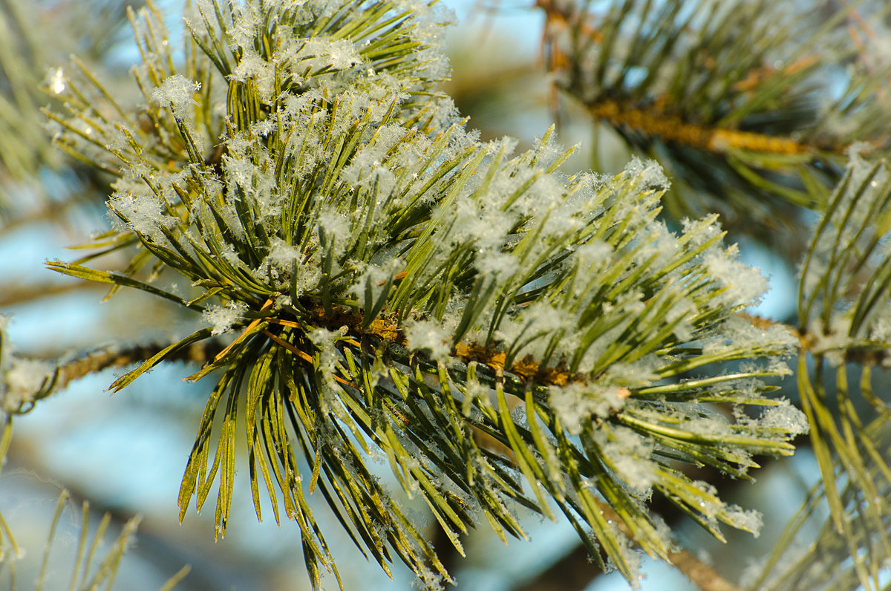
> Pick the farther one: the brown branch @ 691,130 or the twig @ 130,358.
brown branch
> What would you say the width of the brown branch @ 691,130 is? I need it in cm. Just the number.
0.6
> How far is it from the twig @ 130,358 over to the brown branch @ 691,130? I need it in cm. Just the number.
14.9
